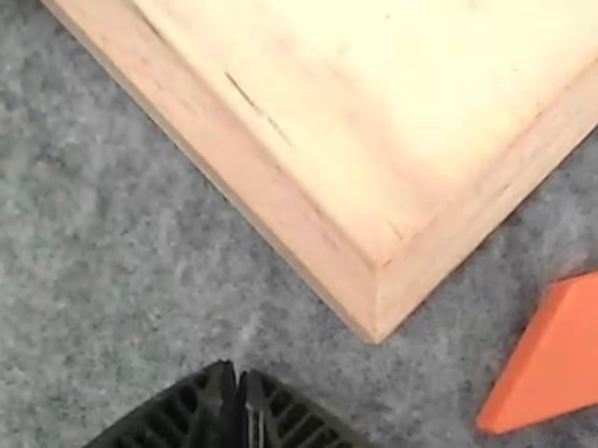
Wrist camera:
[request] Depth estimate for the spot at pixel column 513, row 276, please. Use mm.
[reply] Approximately 150 millimeters.
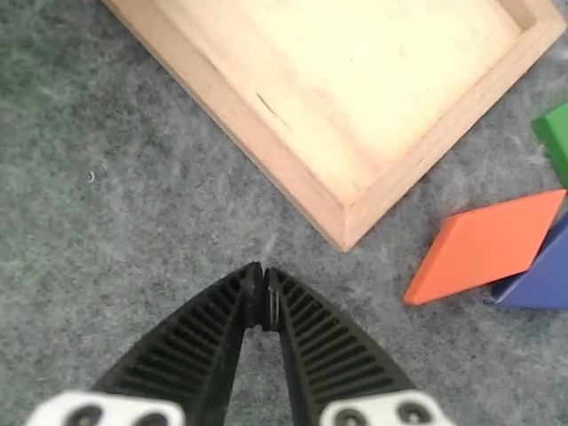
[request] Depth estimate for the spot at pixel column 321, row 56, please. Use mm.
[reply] Approximately 143 millimeters.
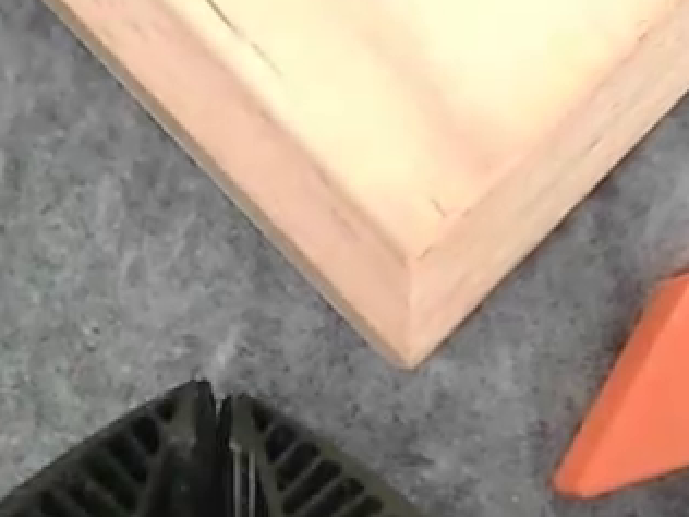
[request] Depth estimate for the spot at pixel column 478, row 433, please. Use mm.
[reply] Approximately 146 millimeters.
